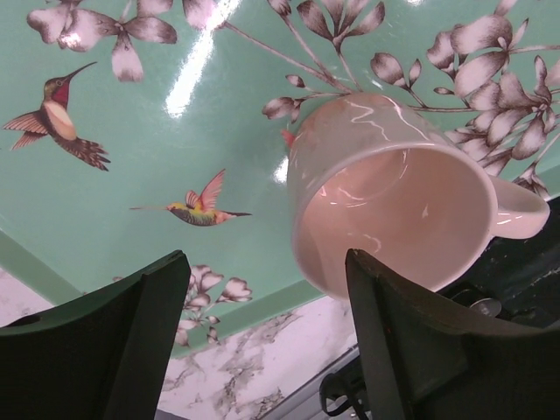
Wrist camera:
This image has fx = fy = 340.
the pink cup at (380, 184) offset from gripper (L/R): right by 7.1 cm
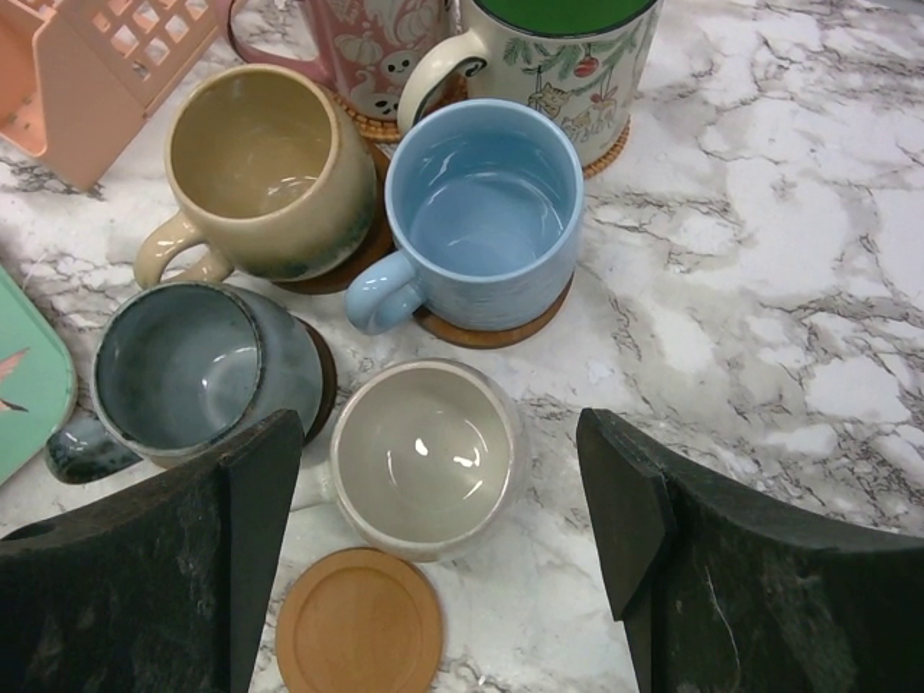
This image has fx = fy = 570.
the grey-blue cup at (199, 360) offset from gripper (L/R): left by 14.0 cm
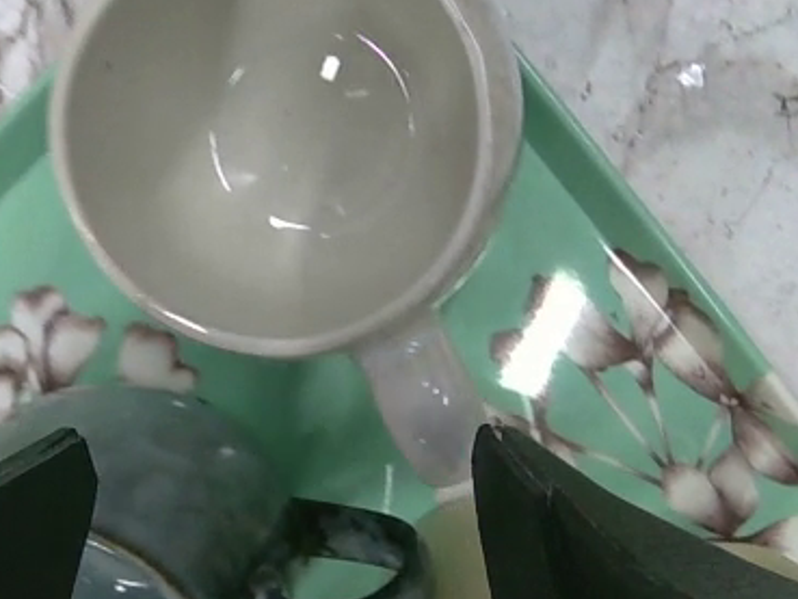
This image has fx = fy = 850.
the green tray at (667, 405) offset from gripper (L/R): right by 10.7 cm
